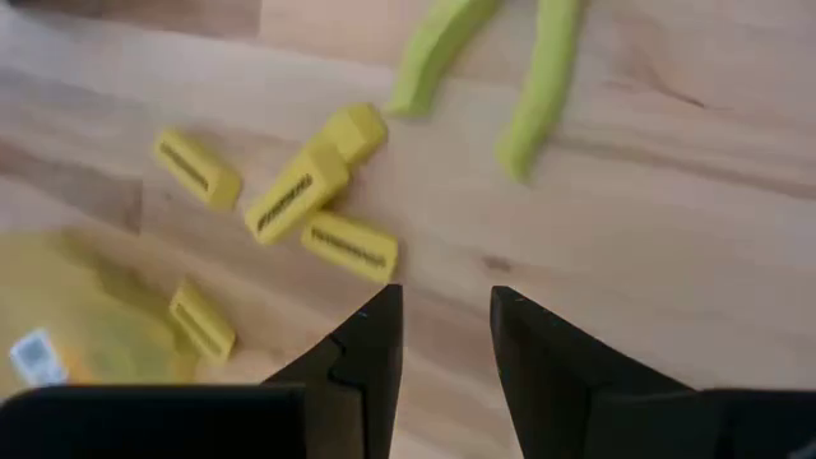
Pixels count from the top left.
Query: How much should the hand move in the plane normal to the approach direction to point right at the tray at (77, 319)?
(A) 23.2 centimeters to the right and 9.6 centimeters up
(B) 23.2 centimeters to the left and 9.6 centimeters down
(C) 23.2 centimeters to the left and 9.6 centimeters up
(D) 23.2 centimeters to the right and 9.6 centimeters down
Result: (B) 23.2 centimeters to the left and 9.6 centimeters down
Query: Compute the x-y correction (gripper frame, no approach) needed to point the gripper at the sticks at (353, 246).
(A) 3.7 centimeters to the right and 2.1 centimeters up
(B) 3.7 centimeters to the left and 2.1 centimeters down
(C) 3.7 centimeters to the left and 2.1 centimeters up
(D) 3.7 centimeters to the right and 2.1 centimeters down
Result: (B) 3.7 centimeters to the left and 2.1 centimeters down
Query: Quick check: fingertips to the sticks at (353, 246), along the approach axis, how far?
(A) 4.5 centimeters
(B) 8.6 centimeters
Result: (B) 8.6 centimeters
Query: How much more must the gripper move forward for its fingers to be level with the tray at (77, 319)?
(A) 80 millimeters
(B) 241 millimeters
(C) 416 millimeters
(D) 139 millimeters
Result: (D) 139 millimeters
